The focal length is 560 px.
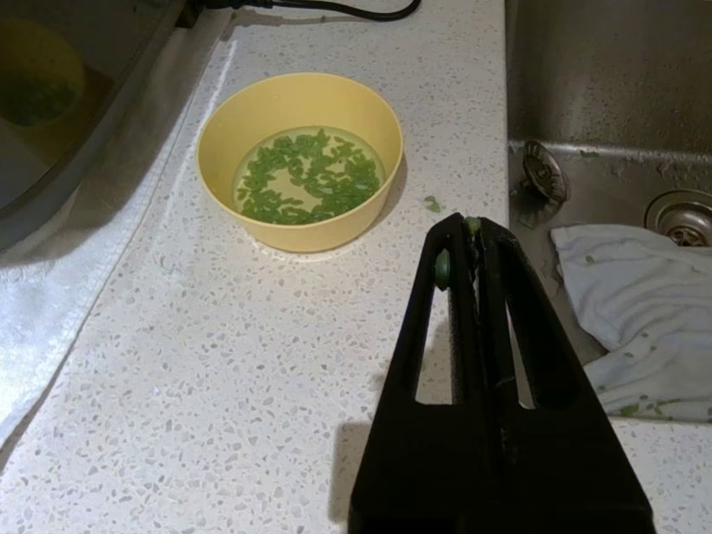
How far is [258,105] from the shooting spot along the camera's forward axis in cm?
35.9

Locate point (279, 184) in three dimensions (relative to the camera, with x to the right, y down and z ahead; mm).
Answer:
(-47, -52, 360)

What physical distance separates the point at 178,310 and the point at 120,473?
93 mm

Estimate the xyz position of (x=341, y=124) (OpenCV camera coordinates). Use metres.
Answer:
(-0.009, -0.089, 0.353)

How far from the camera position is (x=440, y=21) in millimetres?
416

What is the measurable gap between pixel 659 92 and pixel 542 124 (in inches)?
4.45

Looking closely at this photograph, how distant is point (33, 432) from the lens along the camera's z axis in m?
0.320

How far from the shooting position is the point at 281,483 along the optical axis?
0.287 meters

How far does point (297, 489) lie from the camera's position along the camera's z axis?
0.934ft

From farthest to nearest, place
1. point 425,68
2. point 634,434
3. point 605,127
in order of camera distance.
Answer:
1. point 605,127
2. point 425,68
3. point 634,434

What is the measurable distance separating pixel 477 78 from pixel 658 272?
24.9 cm

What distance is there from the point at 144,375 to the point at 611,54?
17.94 inches

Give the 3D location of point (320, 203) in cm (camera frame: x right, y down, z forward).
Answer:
(-2.1, -3.9, 34.9)

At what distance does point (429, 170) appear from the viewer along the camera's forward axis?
1.161 feet

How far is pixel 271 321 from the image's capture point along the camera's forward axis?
0.328 metres

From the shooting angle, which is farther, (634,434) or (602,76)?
(602,76)

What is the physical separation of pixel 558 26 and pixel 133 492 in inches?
18.37

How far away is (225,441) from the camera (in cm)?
30.3

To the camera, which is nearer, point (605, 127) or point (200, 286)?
point (200, 286)

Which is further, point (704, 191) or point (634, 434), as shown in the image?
point (704, 191)

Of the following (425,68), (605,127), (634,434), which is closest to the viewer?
(634,434)

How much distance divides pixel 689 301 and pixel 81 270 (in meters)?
0.467

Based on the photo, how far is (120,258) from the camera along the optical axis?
0.374m
